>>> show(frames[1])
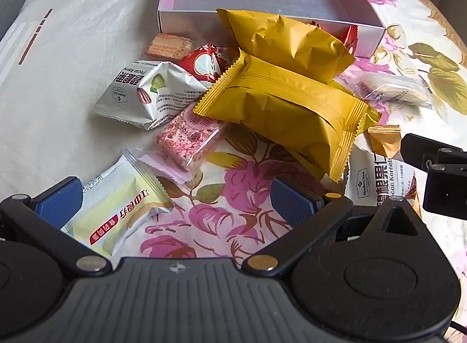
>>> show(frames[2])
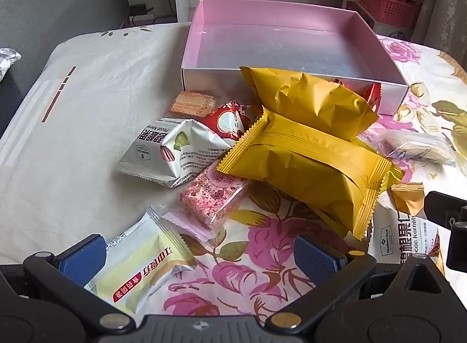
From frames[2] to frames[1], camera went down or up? Down.
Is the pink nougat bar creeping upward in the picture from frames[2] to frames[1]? Yes.
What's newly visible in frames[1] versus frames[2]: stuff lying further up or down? Down.
